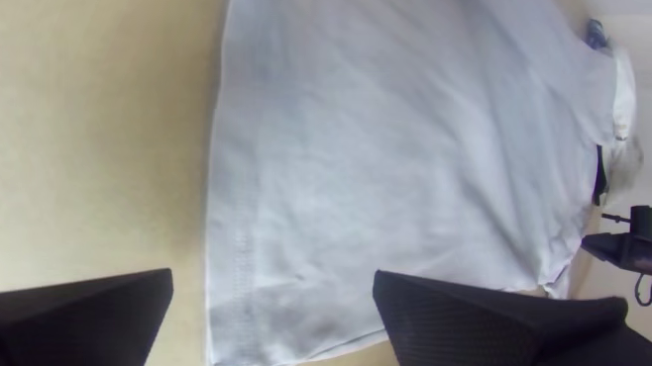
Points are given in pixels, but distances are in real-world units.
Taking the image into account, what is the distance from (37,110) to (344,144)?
12.8 cm

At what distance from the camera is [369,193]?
6.63 inches

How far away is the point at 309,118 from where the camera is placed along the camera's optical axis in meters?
0.14

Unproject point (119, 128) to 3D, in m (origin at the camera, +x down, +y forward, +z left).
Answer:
(-0.020, 0.102, 0.071)

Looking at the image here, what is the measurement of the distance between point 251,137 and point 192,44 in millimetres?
43

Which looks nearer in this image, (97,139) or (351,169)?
(97,139)

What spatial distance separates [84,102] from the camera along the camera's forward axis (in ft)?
0.31

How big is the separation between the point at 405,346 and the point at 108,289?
0.08 meters

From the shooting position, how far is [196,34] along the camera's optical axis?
0.372ft

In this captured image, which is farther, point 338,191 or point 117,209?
point 338,191

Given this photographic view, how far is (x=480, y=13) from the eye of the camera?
0.721 ft

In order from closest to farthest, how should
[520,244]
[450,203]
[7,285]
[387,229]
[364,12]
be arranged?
[7,285] → [364,12] → [387,229] → [450,203] → [520,244]

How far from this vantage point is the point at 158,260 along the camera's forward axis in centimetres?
11.4

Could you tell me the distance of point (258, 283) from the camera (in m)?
0.14

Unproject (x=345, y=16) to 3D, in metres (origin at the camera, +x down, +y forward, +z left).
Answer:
(-0.080, 0.151, -0.012)

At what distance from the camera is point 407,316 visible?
0.09m

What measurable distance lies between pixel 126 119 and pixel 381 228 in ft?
0.43

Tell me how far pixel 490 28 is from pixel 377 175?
0.561ft

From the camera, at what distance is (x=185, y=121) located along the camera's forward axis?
0.379 ft

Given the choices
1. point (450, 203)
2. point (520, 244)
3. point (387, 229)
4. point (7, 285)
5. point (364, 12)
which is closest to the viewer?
point (7, 285)

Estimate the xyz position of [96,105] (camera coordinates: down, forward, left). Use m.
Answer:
(-0.028, 0.096, 0.078)

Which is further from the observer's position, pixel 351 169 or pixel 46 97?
pixel 351 169

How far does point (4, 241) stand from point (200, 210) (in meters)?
0.08
